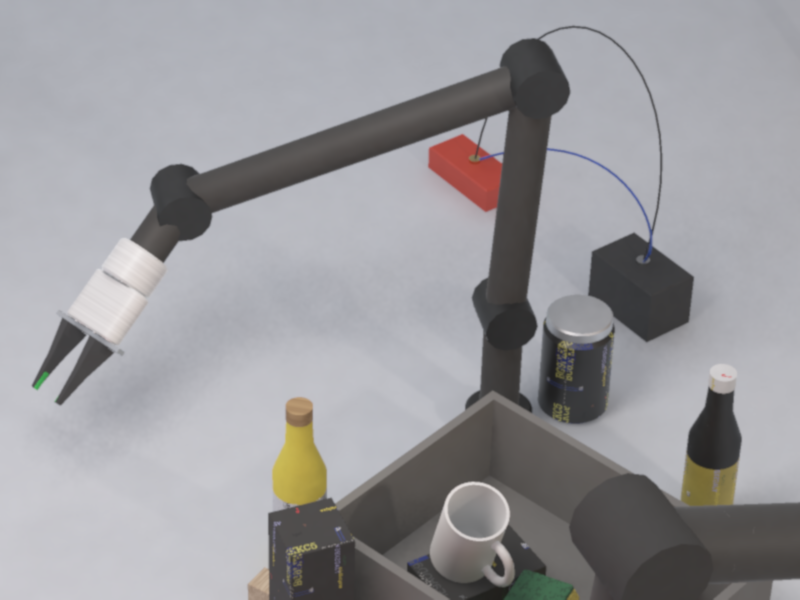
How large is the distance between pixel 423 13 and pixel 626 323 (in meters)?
0.788

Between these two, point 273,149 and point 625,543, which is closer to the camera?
point 625,543

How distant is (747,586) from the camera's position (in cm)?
268.5

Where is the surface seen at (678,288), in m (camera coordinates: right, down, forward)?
(0.348, -0.014, 3.165)

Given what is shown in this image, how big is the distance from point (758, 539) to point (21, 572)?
1014mm

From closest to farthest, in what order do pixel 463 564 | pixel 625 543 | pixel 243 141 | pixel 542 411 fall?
pixel 625 543, pixel 463 564, pixel 542 411, pixel 243 141

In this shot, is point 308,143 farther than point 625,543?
Yes

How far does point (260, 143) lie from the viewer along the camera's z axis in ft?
11.532

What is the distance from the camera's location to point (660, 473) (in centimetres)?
299.3

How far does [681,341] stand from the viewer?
125.58 inches

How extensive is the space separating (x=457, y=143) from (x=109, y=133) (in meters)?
0.487

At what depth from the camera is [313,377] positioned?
3.118m

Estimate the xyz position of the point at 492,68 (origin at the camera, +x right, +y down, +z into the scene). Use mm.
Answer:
(134, -336, 3679)

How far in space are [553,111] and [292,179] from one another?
1.012ft

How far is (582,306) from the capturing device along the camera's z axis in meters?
3.014

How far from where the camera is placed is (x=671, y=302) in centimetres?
317.1

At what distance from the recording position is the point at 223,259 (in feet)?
10.838
